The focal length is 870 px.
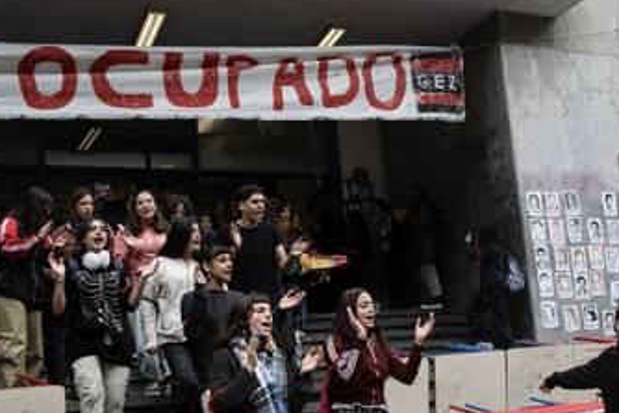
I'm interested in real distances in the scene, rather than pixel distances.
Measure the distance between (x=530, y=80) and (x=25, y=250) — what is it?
7174 mm

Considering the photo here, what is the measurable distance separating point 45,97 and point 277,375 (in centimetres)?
519

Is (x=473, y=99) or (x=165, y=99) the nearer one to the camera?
(x=165, y=99)

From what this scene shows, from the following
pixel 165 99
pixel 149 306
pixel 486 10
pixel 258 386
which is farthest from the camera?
pixel 486 10

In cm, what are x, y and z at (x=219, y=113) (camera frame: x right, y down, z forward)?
(-98, -102, 986)

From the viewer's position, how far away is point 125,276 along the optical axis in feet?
22.9

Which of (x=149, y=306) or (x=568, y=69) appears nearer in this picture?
(x=149, y=306)

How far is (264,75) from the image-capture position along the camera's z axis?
10.1 meters

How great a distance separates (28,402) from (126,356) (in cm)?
73

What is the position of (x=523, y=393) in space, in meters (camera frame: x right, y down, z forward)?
(2.07, 1.81, 8.19)

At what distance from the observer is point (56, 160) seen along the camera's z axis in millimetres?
12636

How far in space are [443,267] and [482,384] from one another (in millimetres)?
4785

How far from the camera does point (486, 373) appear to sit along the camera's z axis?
7.99 meters

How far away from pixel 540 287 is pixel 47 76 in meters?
6.36

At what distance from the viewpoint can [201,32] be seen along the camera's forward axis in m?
11.7

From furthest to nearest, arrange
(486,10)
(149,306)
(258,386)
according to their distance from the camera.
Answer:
1. (486,10)
2. (149,306)
3. (258,386)

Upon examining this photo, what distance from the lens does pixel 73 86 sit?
942 cm

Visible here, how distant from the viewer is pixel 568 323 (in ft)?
36.3

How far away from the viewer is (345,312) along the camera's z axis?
576 cm

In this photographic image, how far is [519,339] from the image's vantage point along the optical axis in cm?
1092

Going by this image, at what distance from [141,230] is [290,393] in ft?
9.71

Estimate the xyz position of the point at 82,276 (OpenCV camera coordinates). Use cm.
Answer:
(-166, 53, 657)

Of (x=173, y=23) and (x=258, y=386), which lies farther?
(x=173, y=23)
